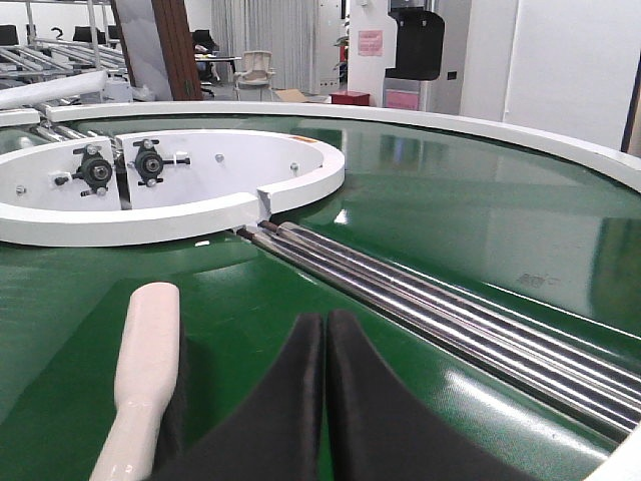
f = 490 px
Compared with the surface at (529, 294), the surface at (367, 177) is farther from the lens by 416 millimeters.
The estimated depth of the surface at (413, 325) from the camera is 452 millimeters.
In camera coordinates, the surface at (258, 183) has a depth of 1122 millimeters.
